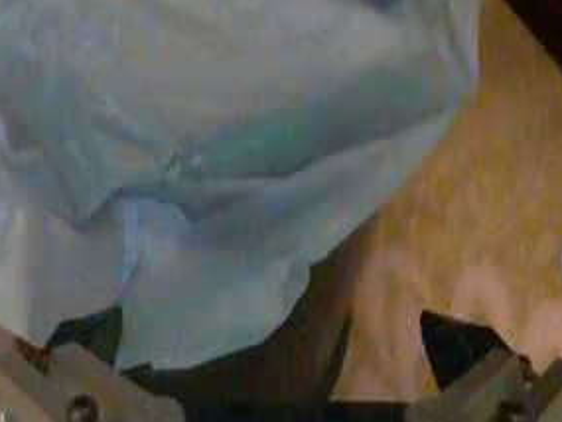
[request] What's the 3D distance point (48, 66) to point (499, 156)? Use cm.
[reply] 44
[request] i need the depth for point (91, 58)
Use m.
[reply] 0.21
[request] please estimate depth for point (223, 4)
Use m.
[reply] 0.22
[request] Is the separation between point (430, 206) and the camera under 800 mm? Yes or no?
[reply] Yes
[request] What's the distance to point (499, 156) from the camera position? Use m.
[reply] 0.56
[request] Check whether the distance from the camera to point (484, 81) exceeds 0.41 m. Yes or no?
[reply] Yes
